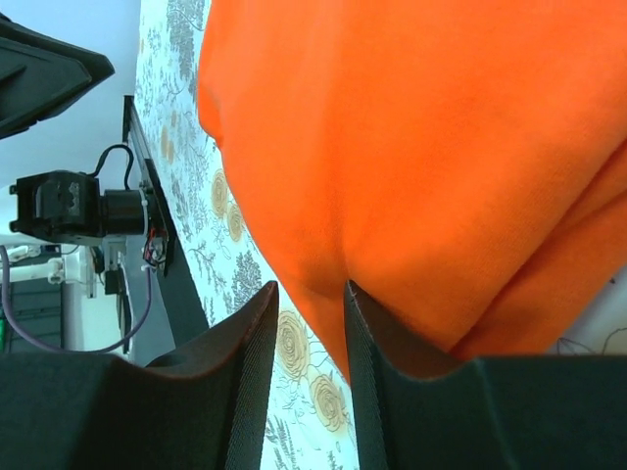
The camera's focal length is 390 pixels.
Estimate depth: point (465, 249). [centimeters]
About 9.6 cm.
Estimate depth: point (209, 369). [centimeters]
About 6.4 cm.
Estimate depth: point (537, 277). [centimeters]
About 9.3 cm.
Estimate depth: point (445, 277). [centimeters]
About 10.2 cm.
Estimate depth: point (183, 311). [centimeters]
About 42.4 cm.
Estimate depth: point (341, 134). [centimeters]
About 12.5 cm.
